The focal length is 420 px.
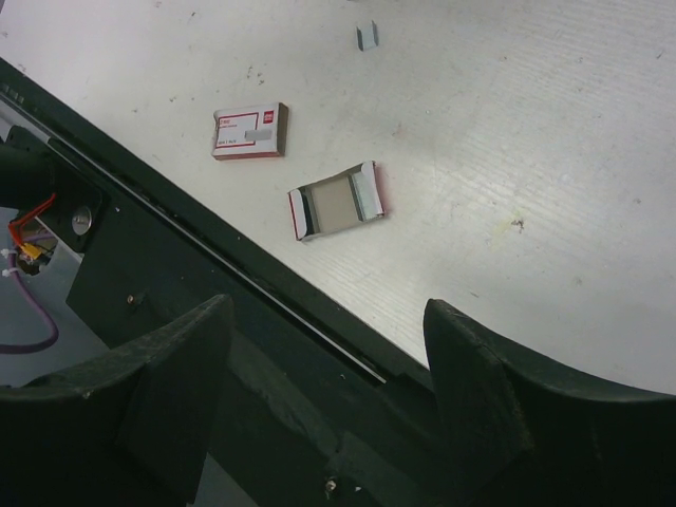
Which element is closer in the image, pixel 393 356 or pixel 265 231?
pixel 393 356

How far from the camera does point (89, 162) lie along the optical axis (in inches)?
17.12

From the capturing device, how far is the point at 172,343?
9.5cm

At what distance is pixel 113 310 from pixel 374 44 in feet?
1.088

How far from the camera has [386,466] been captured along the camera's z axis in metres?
0.273

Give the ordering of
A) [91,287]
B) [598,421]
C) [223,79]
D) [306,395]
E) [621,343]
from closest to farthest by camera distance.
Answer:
1. [598,421]
2. [621,343]
3. [306,395]
4. [223,79]
5. [91,287]

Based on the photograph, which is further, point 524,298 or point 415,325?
point 415,325

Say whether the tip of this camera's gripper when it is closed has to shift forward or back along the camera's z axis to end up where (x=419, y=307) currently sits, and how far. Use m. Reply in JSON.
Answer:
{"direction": "forward", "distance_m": 0.122}

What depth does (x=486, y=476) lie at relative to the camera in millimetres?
89

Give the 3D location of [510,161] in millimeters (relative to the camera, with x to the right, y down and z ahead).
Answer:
(107, -55, 252)

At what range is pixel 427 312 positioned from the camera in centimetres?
14.3

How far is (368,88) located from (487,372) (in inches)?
10.00

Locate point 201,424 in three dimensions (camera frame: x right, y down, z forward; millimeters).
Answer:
(-37, 47, 113)

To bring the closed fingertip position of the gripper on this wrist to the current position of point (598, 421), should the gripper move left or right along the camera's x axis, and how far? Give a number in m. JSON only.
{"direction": "right", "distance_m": 0.036}

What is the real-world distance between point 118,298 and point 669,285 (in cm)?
42.2

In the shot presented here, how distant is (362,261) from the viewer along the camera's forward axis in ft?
0.955

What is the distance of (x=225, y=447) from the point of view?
330 mm

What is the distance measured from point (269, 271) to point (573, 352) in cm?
21.3

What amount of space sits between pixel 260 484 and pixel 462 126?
296 millimetres

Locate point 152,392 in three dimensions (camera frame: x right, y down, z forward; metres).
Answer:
(-0.037, 0.028, 0.082)

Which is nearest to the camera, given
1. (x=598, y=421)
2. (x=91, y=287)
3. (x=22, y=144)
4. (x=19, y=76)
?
(x=598, y=421)

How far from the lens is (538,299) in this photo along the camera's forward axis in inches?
9.48

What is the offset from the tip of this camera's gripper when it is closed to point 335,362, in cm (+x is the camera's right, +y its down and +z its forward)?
(0.3, 6.0, 14.8)

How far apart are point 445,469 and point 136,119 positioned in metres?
0.404

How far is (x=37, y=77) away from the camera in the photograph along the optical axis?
19.33 inches

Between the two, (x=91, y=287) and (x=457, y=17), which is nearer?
(x=457, y=17)

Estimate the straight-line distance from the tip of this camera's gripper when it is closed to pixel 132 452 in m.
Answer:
0.084
